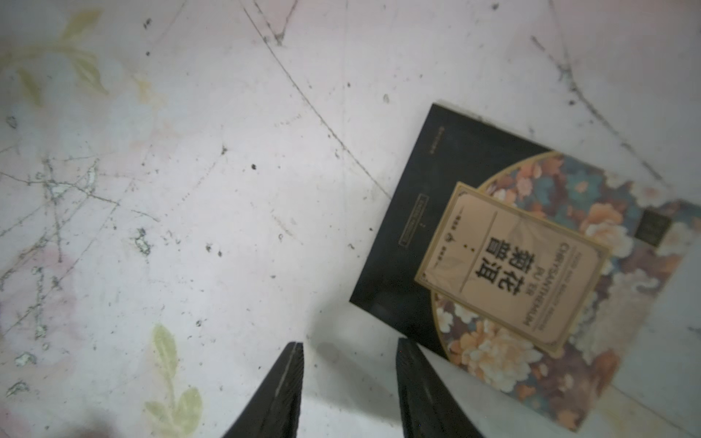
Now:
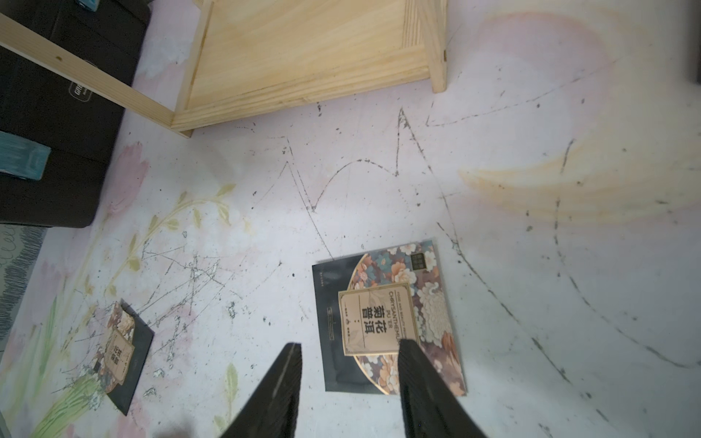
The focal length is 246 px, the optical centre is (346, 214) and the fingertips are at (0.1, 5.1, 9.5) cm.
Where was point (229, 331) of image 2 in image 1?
[144, 276]
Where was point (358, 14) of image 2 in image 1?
out of view
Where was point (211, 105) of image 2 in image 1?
out of view
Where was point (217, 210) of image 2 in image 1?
[71, 68]
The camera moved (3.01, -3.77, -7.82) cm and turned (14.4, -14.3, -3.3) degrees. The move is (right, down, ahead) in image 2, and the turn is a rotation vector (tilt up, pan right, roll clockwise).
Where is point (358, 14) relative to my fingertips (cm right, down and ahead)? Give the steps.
Same point in image 1: out of view, so can't triangulate
Estimated depth ≈ 19.6 cm
Right of the camera ≈ 0.9 cm
Down from the camera ≈ -14.9 cm
Offset = (right, down, depth) - fingertips = (0.9, -14.9, 19.6) - (0.1, 5.1, 9.5) = (0.8, -20.0, 10.1) cm
Between the fingers? no
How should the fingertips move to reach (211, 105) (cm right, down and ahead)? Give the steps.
Same point in image 1: out of view, so can't triangulate
Estimated depth ≈ 25.7 cm
Right of the camera ≈ -14.2 cm
Down from the camera ≈ -10.6 cm
Offset = (right, down, depth) - fingertips = (-14.2, -10.6, 25.7) - (0.1, 5.1, 9.5) = (-14.3, -15.7, 16.2) cm
Between the fingers? no
